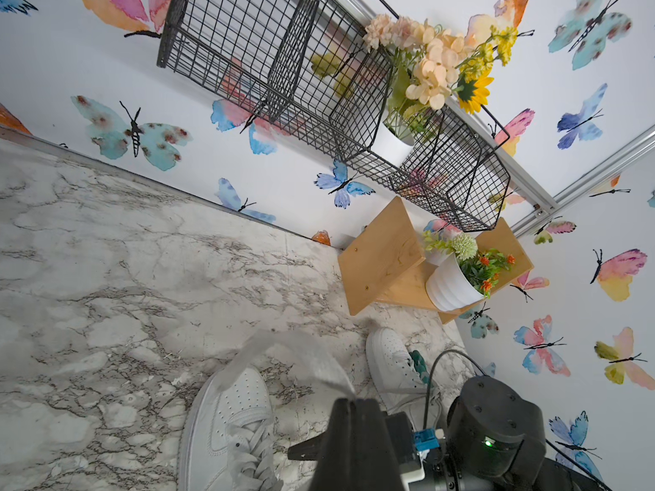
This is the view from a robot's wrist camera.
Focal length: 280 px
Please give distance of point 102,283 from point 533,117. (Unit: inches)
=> About 31.4 inches.
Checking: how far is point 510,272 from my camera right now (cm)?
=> About 65.3 centimetres.
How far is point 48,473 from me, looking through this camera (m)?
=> About 0.297 metres.
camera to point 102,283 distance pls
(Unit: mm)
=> About 411 millimetres.
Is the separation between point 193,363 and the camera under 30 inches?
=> Yes.
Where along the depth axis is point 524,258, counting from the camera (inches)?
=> About 25.2 inches.
